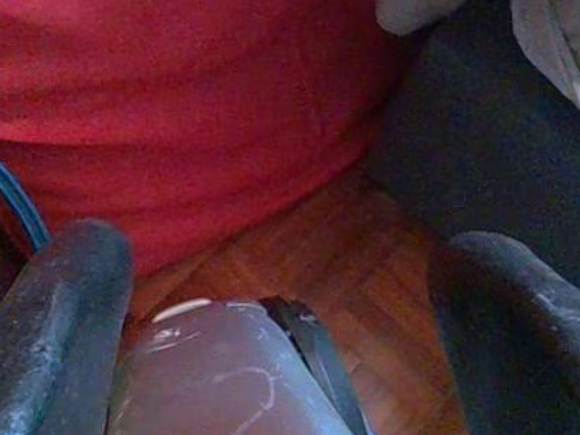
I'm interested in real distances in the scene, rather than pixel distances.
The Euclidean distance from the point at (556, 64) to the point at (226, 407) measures 319 mm.
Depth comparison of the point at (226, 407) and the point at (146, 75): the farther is the point at (146, 75).
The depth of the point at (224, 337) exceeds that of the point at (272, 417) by 47 mm.
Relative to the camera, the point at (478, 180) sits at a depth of 458 mm.
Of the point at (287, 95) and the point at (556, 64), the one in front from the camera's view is the point at (556, 64).
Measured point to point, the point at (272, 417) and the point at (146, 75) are 259 mm apart.
